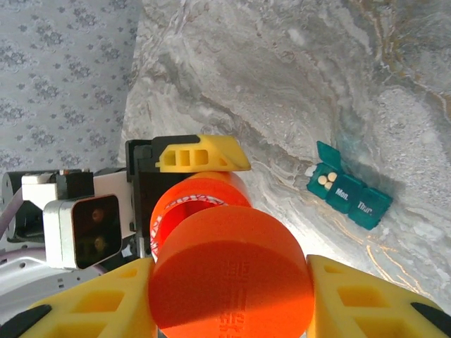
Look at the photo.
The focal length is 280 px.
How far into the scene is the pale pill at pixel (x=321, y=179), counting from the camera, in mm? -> About 333 mm
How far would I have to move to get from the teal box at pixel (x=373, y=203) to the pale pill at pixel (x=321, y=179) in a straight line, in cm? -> About 6.7 cm
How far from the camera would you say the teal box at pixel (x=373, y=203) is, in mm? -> About 283 mm
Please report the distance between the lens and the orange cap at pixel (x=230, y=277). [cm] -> About 7.6 cm
